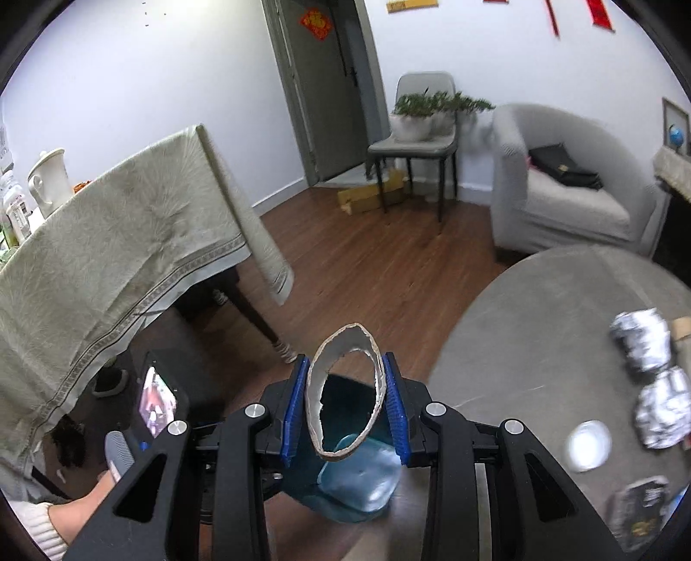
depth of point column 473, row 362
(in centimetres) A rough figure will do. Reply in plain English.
Seen from the camera, point column 473, row 362 lies at a depth of 16 centimetres.

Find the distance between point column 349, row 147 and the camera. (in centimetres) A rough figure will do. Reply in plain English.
Looking through the camera, point column 349, row 147 is about 238 centimetres away.

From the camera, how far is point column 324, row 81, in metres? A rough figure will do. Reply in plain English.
In camera coordinates, point column 324, row 81 has a depth of 1.84 metres.

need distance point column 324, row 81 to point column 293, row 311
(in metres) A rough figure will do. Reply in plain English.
The 3D distance between point column 324, row 81 and point column 293, row 311 comes to 2.13 metres.

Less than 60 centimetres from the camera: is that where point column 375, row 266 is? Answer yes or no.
No.

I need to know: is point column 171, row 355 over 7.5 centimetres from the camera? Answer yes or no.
Yes.

